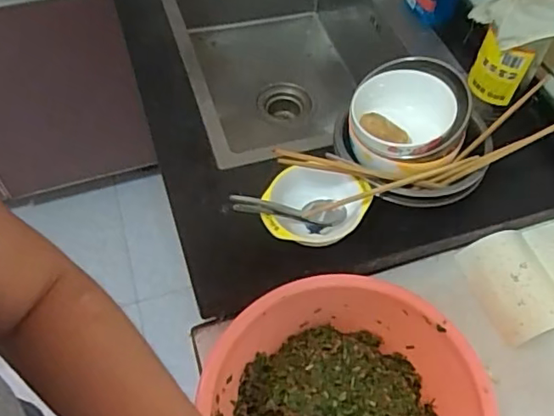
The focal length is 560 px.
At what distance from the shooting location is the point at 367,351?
63.8 cm

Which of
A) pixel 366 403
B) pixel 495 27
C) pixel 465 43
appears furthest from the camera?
pixel 465 43

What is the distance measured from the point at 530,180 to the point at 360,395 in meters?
0.398

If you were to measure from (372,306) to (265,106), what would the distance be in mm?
624

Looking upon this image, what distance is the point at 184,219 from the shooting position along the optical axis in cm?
74.8

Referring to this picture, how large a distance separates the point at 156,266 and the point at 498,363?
1111 millimetres

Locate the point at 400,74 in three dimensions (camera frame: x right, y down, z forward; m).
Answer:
(0.165, -0.178, 0.742)

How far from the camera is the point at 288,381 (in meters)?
0.611

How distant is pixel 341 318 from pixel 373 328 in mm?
40

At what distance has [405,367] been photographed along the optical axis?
64.9 centimetres

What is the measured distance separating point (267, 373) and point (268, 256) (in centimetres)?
14.8

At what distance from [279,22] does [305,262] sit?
28.63 inches

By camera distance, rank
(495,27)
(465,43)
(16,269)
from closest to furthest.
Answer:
(16,269) < (495,27) < (465,43)

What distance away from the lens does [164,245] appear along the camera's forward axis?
1.626 meters

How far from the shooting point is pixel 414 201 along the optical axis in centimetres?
68.9

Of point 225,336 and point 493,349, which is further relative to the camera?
point 493,349

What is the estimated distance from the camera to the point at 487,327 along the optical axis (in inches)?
27.70

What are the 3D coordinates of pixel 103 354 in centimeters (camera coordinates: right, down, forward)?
(-10.7, 9.1, 35.9)

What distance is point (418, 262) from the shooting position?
2.510ft

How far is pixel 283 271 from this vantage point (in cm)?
69.3

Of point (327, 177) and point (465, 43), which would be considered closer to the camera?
point (327, 177)

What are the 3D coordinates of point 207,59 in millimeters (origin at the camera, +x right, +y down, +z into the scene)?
(-152, -328, 1263)

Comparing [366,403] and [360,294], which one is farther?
[360,294]
